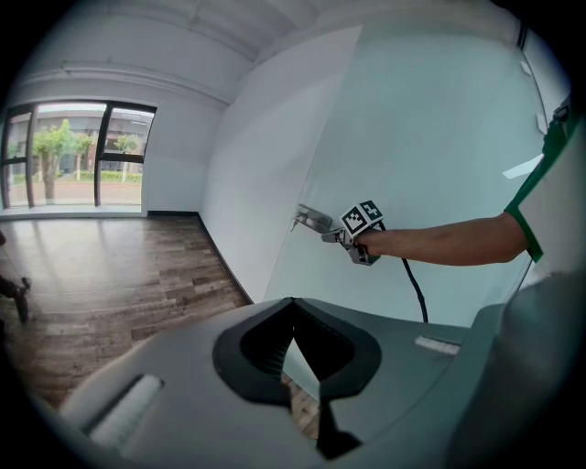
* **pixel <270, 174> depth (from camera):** 37.3 inches
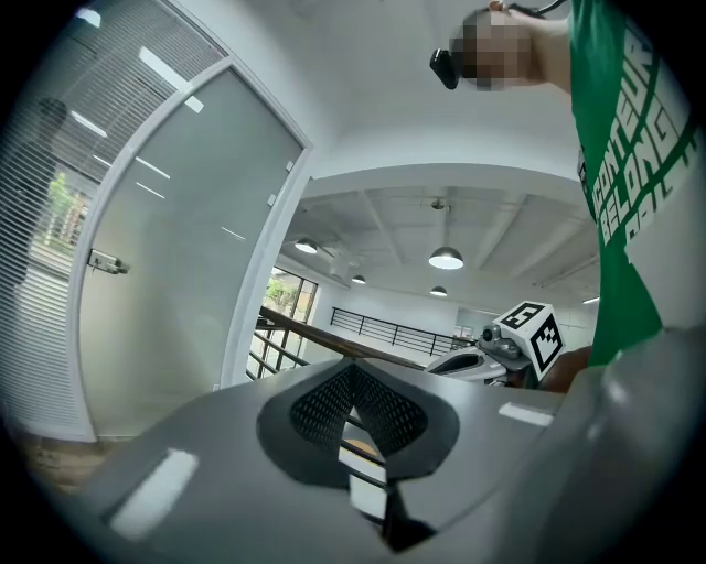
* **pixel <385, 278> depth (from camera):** 244.7 inches
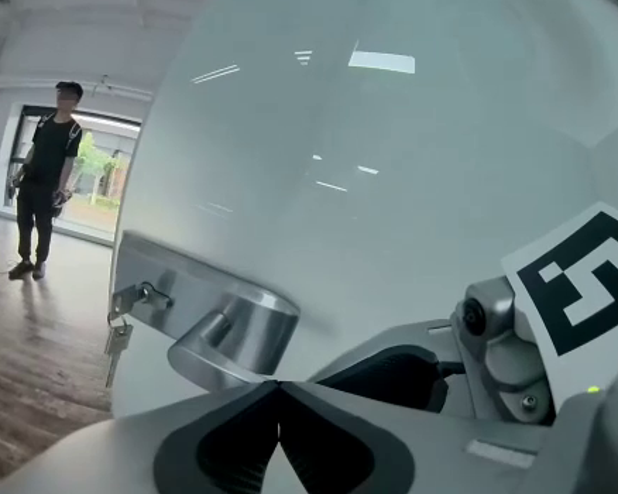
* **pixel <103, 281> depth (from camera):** 61.6 inches
